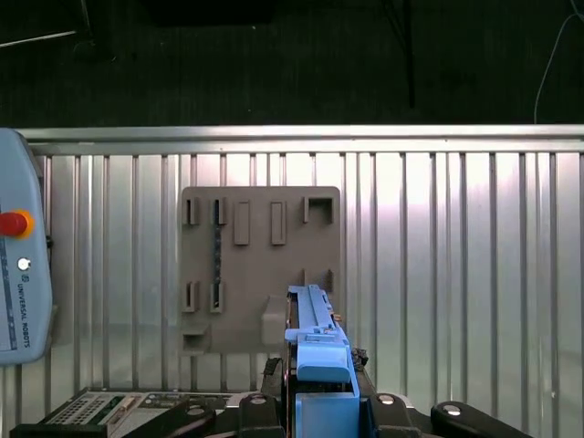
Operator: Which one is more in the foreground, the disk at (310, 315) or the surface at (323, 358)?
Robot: the surface at (323, 358)
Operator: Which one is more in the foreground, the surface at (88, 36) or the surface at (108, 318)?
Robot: the surface at (108, 318)
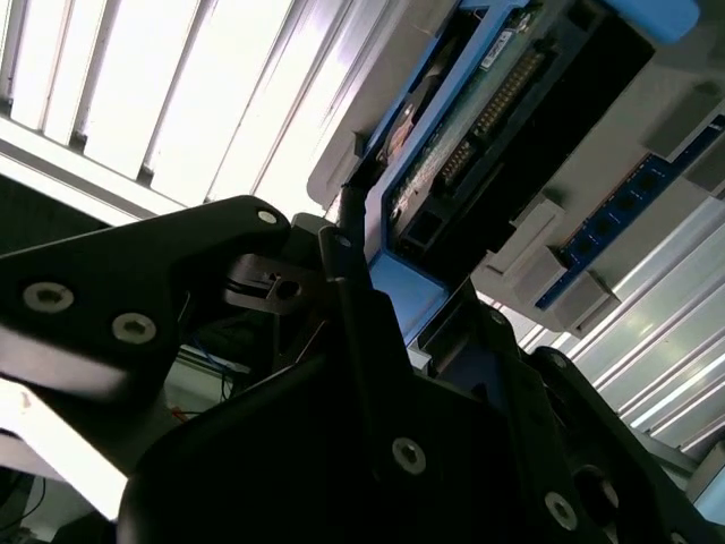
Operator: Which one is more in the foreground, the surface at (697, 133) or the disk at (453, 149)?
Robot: the disk at (453, 149)
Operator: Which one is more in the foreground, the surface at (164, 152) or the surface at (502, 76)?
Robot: the surface at (502, 76)
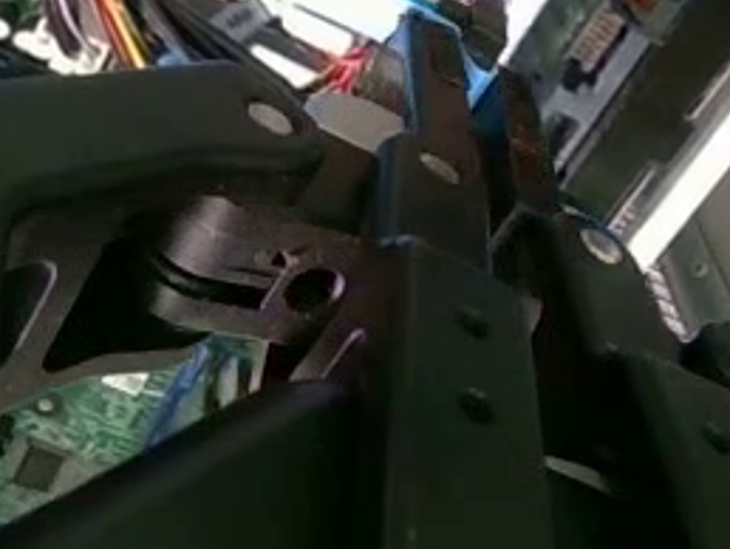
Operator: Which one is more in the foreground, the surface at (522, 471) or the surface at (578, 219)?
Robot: the surface at (522, 471)
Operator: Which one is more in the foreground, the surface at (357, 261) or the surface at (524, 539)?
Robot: the surface at (524, 539)
